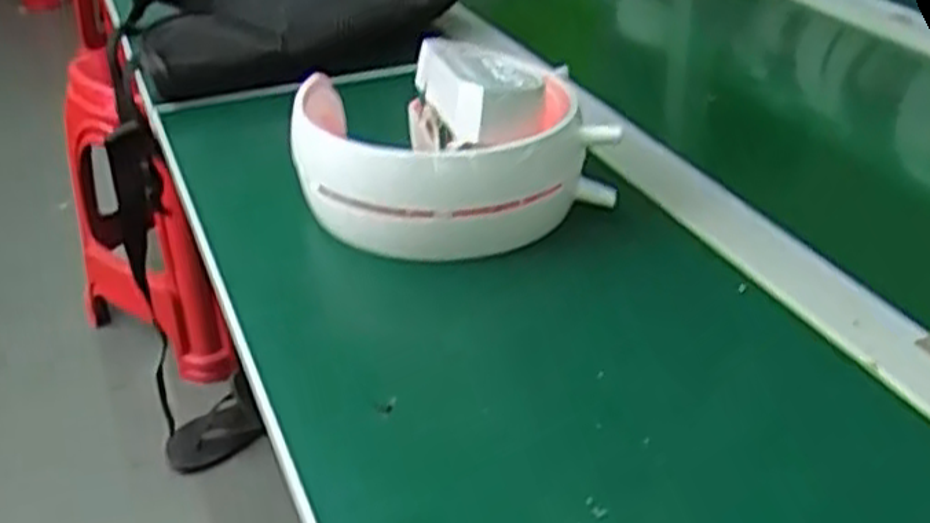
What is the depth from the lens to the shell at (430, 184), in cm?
55.2
